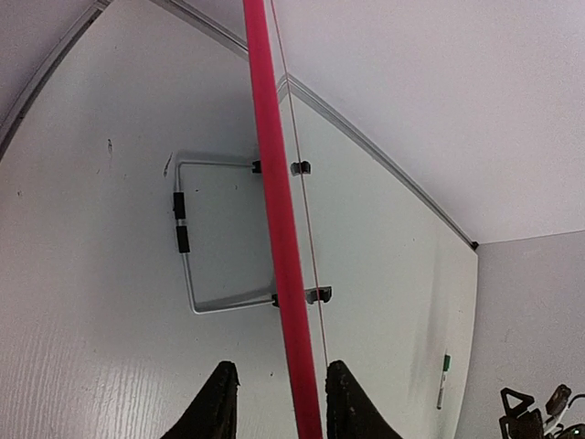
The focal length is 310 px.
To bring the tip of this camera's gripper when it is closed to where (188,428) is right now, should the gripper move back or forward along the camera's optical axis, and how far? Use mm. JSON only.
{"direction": "back", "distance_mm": 37}

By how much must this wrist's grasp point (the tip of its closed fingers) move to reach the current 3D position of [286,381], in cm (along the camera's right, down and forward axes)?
(0.2, 15.5, 25.2)

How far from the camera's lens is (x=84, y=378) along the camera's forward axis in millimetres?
212

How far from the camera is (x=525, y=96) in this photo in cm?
36.0

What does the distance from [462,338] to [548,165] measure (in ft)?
1.689

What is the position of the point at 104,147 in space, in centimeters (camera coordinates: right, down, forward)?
(-17.2, -6.4, 25.9)

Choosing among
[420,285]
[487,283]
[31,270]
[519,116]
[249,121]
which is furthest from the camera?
[487,283]

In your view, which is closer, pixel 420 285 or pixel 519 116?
pixel 519 116

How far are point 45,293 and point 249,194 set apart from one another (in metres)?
0.242

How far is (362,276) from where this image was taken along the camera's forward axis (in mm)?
465

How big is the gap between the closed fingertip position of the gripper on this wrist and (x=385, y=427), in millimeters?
43

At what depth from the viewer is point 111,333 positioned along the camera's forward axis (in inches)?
9.36

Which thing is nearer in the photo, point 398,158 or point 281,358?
point 281,358

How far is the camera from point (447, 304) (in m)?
0.672

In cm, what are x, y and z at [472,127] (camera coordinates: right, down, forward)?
(32.8, -15.2, 46.4)

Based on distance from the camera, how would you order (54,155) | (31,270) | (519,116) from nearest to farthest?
(31,270) < (54,155) < (519,116)

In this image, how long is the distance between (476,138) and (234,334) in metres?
0.512

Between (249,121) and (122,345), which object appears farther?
(249,121)

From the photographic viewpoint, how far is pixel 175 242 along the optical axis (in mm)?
293

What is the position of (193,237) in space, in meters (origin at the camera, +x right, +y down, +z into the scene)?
(-0.093, 0.023, 0.306)

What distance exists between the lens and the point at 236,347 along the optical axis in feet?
1.029

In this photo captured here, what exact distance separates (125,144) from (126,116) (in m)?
0.030

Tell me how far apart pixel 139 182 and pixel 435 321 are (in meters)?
0.651

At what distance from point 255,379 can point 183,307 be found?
0.122 metres

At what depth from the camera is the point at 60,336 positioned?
0.681 ft

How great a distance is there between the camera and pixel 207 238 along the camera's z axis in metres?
0.316

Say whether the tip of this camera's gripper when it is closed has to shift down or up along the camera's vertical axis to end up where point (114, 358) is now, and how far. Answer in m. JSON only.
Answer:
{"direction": "down", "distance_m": 0.079}
